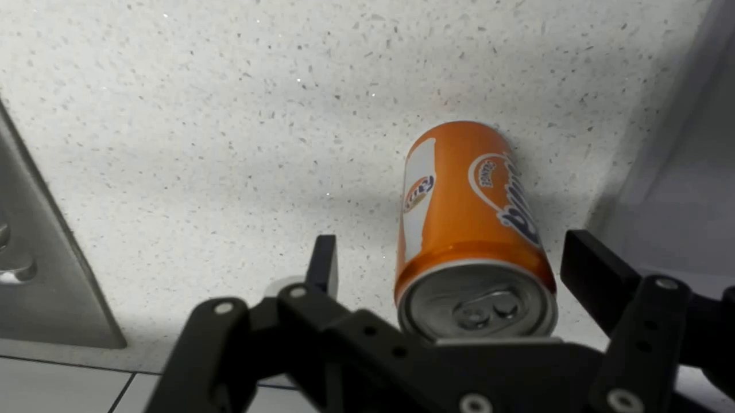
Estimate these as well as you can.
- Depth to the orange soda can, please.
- 5.2 in
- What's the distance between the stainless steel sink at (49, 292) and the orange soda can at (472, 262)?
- 13.9 in
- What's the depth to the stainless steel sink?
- 13.1 in
